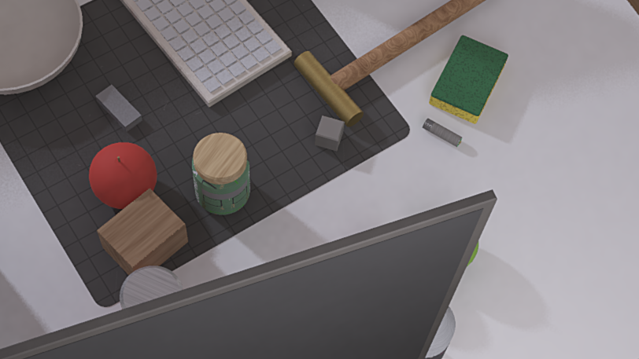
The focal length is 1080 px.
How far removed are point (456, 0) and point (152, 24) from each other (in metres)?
0.398

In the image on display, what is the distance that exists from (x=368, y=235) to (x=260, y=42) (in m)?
0.705

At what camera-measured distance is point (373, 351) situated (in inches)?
38.37

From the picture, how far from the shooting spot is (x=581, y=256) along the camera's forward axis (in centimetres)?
128.9

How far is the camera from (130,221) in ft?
4.016

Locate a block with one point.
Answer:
[143, 233]

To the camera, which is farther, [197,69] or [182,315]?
[197,69]

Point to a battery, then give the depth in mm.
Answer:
(442, 132), 1340 mm

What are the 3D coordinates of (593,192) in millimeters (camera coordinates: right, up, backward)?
(337, -15, -1328)

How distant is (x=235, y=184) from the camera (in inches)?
48.19

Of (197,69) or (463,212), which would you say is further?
(197,69)

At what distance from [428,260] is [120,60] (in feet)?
2.305

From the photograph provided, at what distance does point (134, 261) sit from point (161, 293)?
0.101 metres

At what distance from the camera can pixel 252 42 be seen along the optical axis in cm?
138.1

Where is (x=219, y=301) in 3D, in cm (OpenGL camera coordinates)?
(-6.7, -8.1, -71.7)

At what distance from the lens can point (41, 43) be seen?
1.381 m

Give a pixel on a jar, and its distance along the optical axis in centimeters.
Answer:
[221,174], 120.7 centimeters

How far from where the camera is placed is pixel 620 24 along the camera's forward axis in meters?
1.441

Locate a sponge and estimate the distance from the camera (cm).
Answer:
(468, 79), 136.1 cm

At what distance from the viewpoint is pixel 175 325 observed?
728 mm

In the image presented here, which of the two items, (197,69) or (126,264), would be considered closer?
(126,264)
